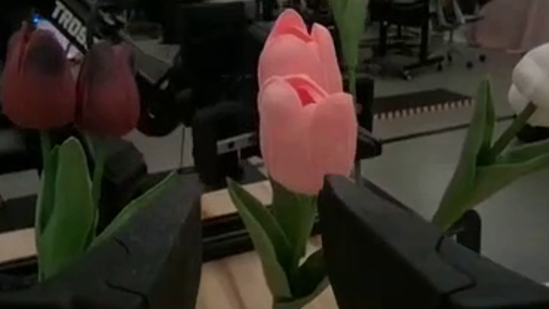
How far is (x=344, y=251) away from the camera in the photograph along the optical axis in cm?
9.2

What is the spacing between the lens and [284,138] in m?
0.171

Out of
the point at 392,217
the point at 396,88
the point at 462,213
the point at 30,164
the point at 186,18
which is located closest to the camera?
the point at 392,217

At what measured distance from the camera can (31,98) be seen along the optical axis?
0.193 metres

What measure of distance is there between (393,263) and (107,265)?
0.040m

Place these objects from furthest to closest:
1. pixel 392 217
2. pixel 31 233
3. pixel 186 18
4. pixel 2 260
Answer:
pixel 31 233
pixel 2 260
pixel 186 18
pixel 392 217

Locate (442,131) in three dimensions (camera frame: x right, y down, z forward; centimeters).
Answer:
(108.8, -15.8, 327.9)

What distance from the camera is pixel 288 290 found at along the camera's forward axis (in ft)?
0.755

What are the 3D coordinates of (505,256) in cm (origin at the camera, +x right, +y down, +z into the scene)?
(89.7, 39.3, 203.5)

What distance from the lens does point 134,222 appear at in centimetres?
7.8

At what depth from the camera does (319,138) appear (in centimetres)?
16.7

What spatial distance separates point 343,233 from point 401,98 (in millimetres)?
4002

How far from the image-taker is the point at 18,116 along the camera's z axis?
199 mm

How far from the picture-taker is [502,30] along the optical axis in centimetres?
499.0

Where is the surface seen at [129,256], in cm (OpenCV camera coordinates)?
(-2.0, 1.4, 6.7)

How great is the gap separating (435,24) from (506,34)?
2.772 ft

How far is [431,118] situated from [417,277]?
3.626 m

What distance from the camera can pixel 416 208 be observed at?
93.63 inches

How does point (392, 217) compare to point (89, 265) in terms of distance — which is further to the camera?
point (392, 217)

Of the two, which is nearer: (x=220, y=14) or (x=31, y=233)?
(x=220, y=14)

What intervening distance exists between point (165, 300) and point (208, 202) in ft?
2.244

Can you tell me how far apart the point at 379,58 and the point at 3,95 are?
4849 mm
